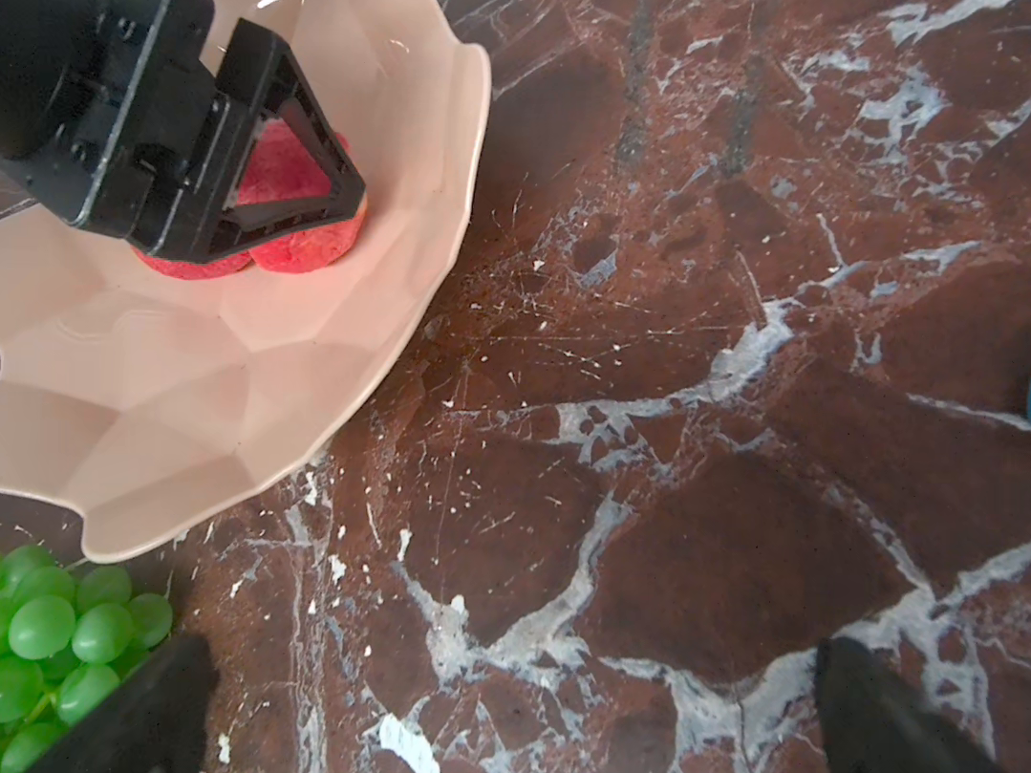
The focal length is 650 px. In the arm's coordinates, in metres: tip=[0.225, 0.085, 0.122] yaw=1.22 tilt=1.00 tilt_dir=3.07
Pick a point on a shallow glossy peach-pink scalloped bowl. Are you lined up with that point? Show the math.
Shallow glossy peach-pink scalloped bowl: at (167, 394)
Spot straight below the gripper: (650, 655)
Offset right in the image ~ -0.192 m
Offset up in the image ~ 0.094 m
Image right, in the arm's axes = (cos(yaw), sin(yaw)) = (cos(1.22), sin(1.22)) = (0.344, 0.939)
Image up, in the arm's axes = (-sin(yaw), cos(yaw)) = (-0.939, 0.344)
Move = offset right * image right + offset up * image up = -0.192 * (0.344, 0.939) + 0.094 * (-0.939, 0.344) = (-0.154, -0.148) m
Goal = tip + move = (0.225, 0.085) + (-0.154, -0.148) = (0.071, -0.063) m
Distance to move = sqrt((-0.154)**2 + (-0.148)**2) = 0.214 m
Lined up (within 0.02 m)? 0.214 >= 0.02, so no
